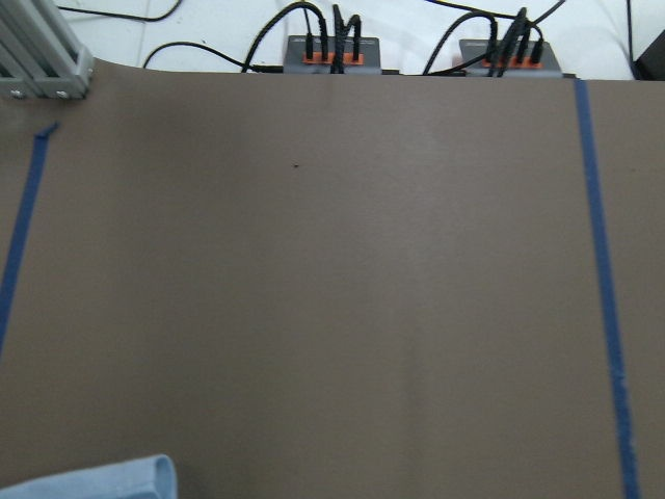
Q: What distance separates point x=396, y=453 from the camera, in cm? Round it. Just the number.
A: 29
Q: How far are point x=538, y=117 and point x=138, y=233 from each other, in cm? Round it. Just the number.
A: 31
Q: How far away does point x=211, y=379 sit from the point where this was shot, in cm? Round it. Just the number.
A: 30
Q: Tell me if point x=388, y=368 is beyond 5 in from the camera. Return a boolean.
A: true
